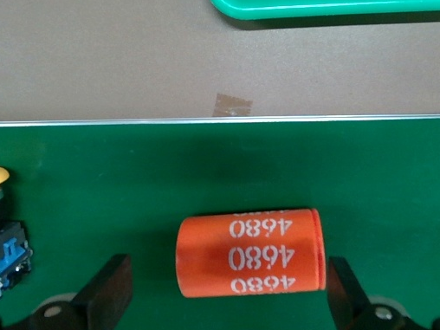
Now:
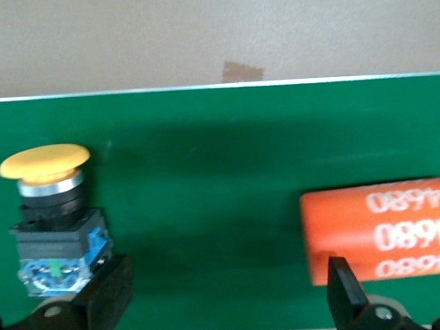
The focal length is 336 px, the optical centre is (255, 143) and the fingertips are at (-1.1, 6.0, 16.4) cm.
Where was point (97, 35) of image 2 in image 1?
[105, 65]
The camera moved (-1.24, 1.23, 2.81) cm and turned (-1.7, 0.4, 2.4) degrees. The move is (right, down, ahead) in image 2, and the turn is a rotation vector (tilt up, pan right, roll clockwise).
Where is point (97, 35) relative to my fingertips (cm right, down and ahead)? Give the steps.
Same point in image 1: (105, 65)
Lens distortion: small
With the camera's turn undone = (105, 65) rotated by (1.7, -0.4, -2.4) degrees = (98, 61)
Shift in y = 61 - 35 = 26 px
Pixels from centre = 61 - 143 = -82 px
Depth = (focal length * move down - pixels from centre * move ahead) / shift = (336 * 1.23 - (-82) * 2.81) / 26 = (413.28 - (-230.42)) / 26 = 643.7 / 26 = 24.8 cm
Right of the camera ≈ -11.7 cm
Down from the camera ≈ -8.1 cm
Offset = (right, down, depth) - fingertips = (-11.7, -8.1, 24.8) - (-1.1, 6.0, 16.4) = (-10.6, -14.1, 8.4) cm
Is that point where the fingertips would close? no
